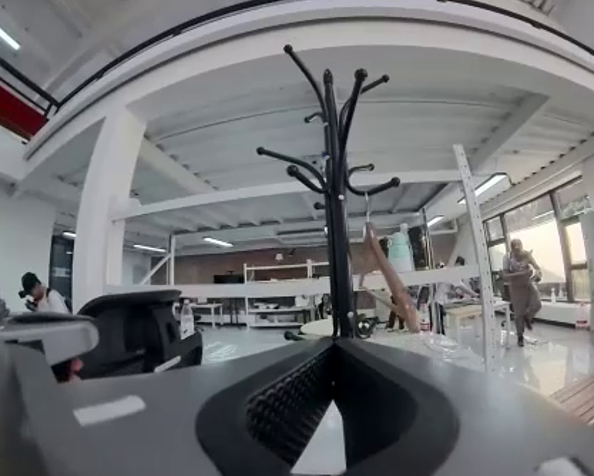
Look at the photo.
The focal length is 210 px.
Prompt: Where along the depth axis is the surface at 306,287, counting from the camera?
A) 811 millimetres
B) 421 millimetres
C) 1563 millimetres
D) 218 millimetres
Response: A

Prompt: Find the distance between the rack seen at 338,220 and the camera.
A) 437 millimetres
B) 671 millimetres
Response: A

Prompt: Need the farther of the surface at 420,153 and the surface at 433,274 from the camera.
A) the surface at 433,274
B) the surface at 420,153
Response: B

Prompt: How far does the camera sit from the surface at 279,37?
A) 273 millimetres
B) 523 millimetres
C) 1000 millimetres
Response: C

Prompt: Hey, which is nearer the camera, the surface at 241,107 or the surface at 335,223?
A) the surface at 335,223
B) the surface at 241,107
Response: A

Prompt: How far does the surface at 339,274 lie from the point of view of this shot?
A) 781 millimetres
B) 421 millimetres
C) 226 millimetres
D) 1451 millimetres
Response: B

